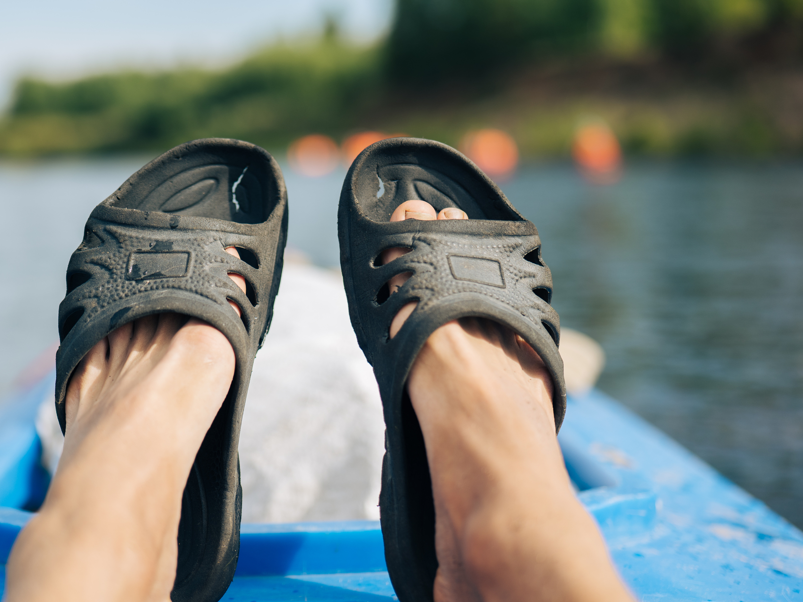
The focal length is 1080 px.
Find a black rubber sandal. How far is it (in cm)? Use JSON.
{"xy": [444, 293], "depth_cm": 52.8}
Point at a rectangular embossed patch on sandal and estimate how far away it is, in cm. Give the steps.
Pixel: (158, 265)
Edges: (127, 267), (187, 263)
Size in pixels = √((187 − 127)² + (267 − 263)²) = 60 px
True size ≈ 3.1 cm
Distance from the camera = focal length × true size / size in pixels = 1080 × 3.1 / 60 = 55.8 cm
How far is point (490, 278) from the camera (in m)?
0.547
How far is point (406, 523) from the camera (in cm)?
50.2
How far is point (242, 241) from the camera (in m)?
0.581
